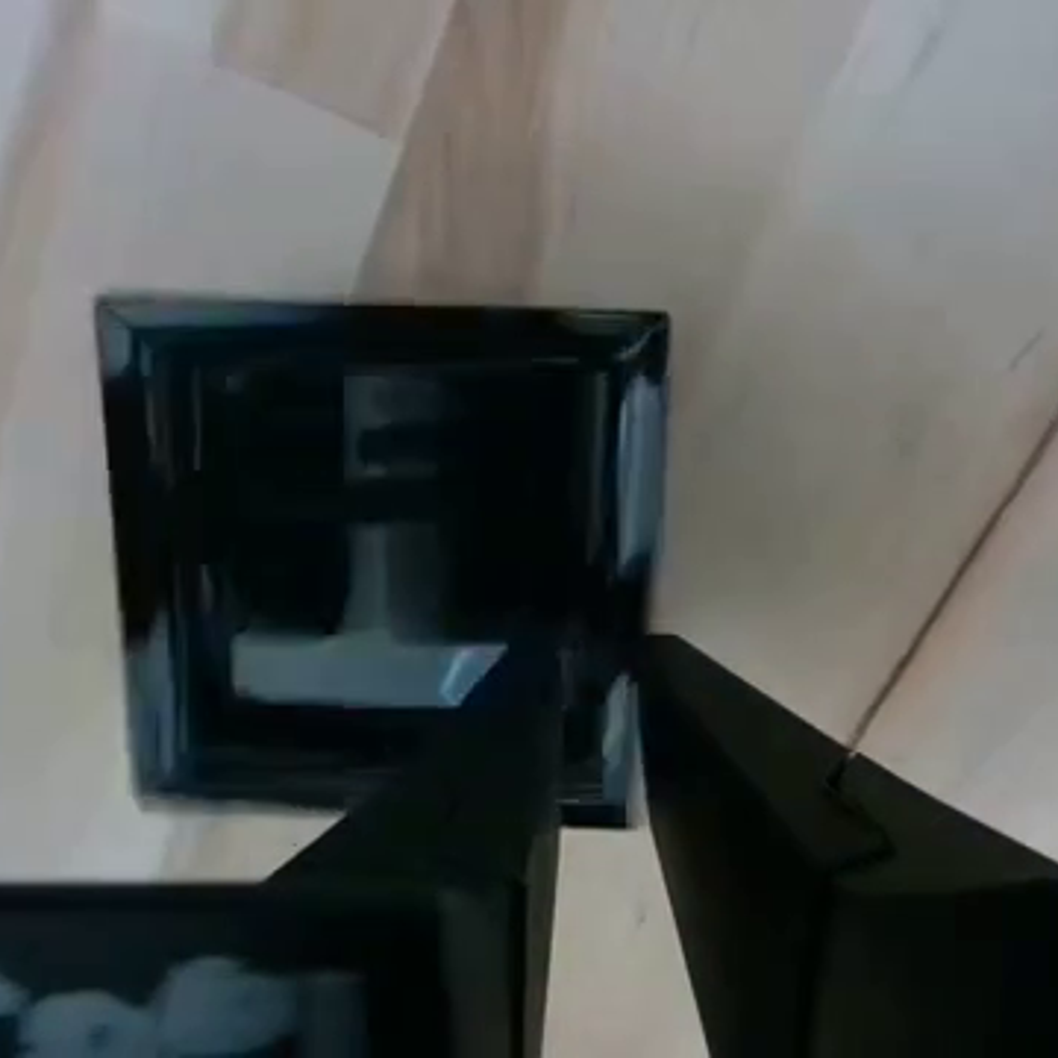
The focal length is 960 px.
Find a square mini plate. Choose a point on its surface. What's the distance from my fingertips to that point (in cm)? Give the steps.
Where the fingertips would meet: pixel (616, 691), depth: about 10.9 cm
Square mini plate: pixel (374, 545), depth: about 11.6 cm
Ahead = object depth - fingertip depth = 11.6 - 10.9 = 0.7 cm
Right of the fingertips: about -2.8 cm
Down from the fingertips: about -1.7 cm
Straight-line distance = sqrt(ahead^2 + right^2 + down^2) = sqrt(0.7^2 + (-2.8)^2 + (-1.7)^2) = 3.3 cm
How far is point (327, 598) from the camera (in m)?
0.118
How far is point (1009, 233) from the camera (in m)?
0.102
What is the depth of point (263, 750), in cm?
12.4
